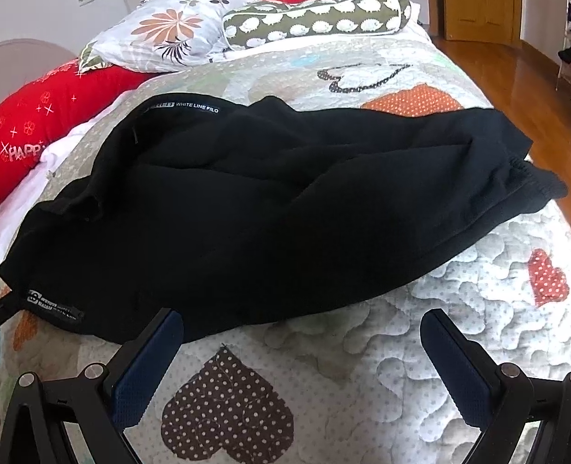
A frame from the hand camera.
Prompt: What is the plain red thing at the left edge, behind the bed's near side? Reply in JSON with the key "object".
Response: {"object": "pillow"}

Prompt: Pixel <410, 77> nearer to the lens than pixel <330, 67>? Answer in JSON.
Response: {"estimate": true}

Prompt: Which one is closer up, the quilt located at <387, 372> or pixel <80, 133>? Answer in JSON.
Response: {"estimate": "quilt located at <387, 372>"}

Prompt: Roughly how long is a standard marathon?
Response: About 42.2 kilometres

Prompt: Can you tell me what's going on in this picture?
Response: A black garment lies spread out on a quilted bed with pillows behind it, while the dark fingers of a gripper reach in from the bottom.

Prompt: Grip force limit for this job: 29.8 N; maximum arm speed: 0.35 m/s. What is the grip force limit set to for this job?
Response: The grip force limit is 29.8 N.

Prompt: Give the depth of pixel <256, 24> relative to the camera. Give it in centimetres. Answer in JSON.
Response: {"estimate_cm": 49.4}

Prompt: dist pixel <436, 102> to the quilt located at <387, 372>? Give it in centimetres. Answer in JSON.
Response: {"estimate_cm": 25.3}

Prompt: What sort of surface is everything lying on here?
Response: A bed with a patterned quilt

